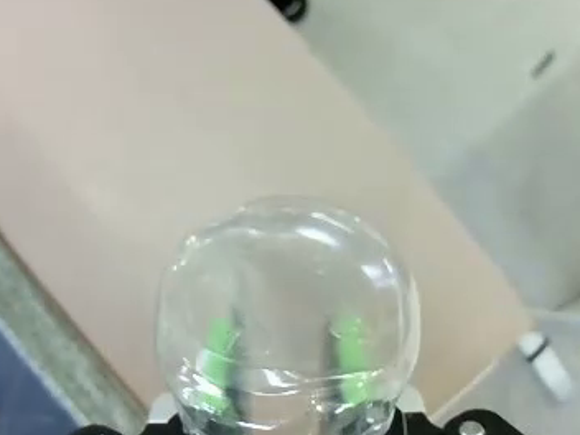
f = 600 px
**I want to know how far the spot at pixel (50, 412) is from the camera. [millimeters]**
388 millimeters.

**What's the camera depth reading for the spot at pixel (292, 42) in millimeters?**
463 millimeters.

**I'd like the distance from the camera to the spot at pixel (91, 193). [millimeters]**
433 millimeters.

